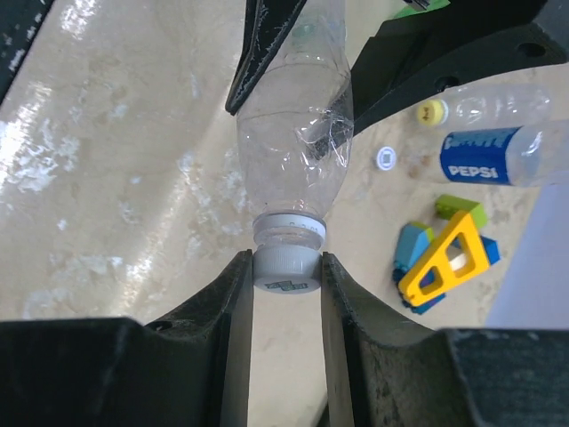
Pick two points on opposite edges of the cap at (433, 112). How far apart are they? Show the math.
Actual size ≈ 3.4 cm
Endpoints: (417, 112), (447, 112)
Size in pixels = 447 - 417 = 30 px
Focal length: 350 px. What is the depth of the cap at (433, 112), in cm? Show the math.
Distance from the camera = focal length * actual size / size in pixels = 350 * 3.4 / 30 = 39.7 cm
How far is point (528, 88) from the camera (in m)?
0.467
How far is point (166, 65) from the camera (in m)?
0.310
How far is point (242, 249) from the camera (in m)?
0.372
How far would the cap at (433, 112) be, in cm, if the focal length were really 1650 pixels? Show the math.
Distance from the camera = focal length * actual size / size in pixels = 1650 * 3.4 / 30 = 187.0 cm
